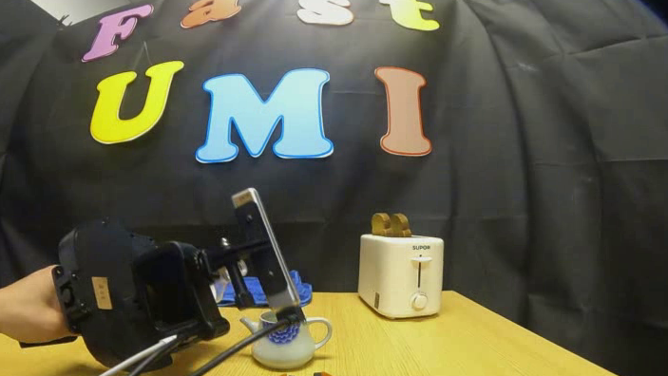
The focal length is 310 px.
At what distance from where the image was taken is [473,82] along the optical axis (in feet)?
2.75

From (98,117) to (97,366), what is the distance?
0.85 m

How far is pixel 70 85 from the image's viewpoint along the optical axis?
74.0cm

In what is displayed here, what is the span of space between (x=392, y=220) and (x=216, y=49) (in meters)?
0.77

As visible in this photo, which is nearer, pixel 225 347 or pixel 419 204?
pixel 225 347

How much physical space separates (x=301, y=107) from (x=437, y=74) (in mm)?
442

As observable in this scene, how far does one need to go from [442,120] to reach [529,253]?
0.47m

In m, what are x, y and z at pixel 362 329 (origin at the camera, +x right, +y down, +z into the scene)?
(0.052, 0.257, 0.445)

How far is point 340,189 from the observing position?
2.475 ft

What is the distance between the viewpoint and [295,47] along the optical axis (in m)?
0.83

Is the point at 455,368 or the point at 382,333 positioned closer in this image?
the point at 455,368

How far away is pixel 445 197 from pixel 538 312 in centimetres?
42.3

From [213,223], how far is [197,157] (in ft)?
0.67

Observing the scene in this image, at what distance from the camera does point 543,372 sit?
0.23 meters

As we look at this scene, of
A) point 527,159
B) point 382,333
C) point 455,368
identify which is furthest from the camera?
point 527,159

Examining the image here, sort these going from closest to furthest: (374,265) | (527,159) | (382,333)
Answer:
(382,333) → (374,265) → (527,159)

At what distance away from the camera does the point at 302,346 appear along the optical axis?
0.31 meters

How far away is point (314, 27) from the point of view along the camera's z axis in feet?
2.82

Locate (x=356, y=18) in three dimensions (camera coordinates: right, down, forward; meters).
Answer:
(0.093, -0.658, 0.882)

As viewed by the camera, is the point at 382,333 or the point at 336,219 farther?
the point at 336,219

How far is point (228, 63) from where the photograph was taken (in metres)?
0.80

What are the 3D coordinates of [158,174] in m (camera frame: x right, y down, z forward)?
(-0.463, -0.061, 0.718)

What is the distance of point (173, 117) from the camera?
0.75 meters
